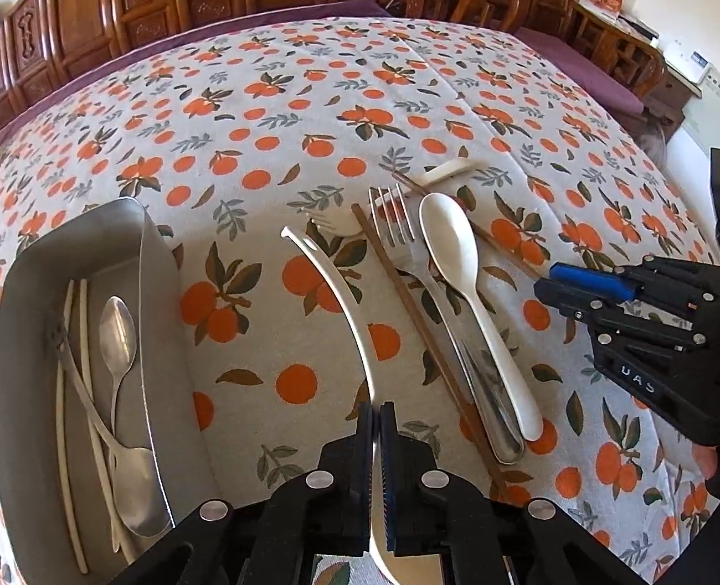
1. Compared with the point at (560, 413), is the point at (560, 168) closer to the camera? (yes/no)
No.
2. Which one is closer up, the point at (313, 497) or the point at (564, 298)?
The point at (313, 497).
3. Which object has the greater depth, the point at (326, 130) or the point at (251, 488)?
The point at (326, 130).
4. Estimate the camera's range to the point at (607, 104). Measure in centimeters.
70.8 cm.
5. If you measured straight from the point at (326, 130) to the point at (564, 298) with a ruler, what would you get (centimeters)?
22.3 cm.
6. how far is it the point at (313, 497) to the point at (560, 168)
Measure in centimeters.
33.7 cm.
